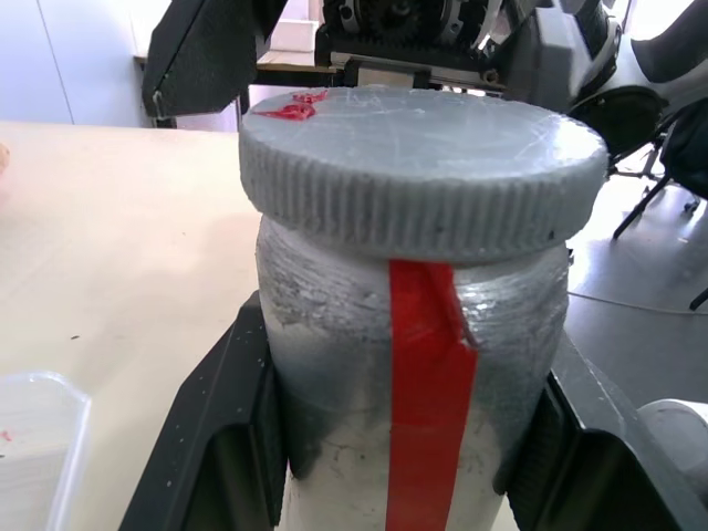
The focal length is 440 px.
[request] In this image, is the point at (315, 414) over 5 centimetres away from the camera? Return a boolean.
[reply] True
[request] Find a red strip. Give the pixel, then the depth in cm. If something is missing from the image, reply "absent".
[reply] (426, 399), 5.6 centimetres
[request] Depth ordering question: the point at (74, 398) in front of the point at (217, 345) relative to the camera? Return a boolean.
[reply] False
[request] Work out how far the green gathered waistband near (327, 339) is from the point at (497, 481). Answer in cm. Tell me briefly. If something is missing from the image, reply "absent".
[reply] absent
